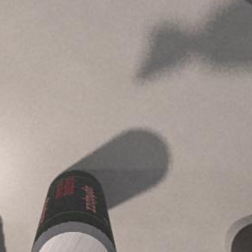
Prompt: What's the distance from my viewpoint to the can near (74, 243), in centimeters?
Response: 21.0 centimeters

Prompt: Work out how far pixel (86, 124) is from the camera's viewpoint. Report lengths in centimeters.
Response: 33.7 centimeters

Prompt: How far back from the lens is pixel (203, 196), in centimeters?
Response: 36.0 centimeters

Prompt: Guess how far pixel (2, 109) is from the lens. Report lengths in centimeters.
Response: 32.6 centimeters

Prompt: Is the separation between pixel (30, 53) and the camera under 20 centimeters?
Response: No

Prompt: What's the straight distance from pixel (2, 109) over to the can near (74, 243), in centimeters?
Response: 16.4 centimeters

